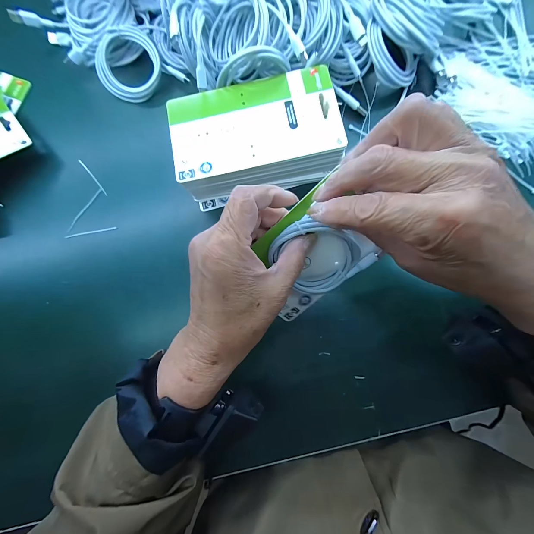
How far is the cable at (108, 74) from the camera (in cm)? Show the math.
Endpoints: (127, 25), (128, 102)
True size ≈ 10.0 cm
Apparent size = √((128 - 127)² + (102 - 25)²) = 77 px
Focal length ≈ 250 px
Depth = focal length × true size / apparent size = 250 × 10.0 / 77 = 32.5 cm
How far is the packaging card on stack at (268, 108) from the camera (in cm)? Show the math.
Endpoints: (171, 141), (337, 104)
True size ≈ 18.2 cm
Apparent size = √((337 - 171)² + (141 - 104)²) = 170 px
Depth = focal length × true size / apparent size = 250 × 18.2 / 170 = 26.8 cm
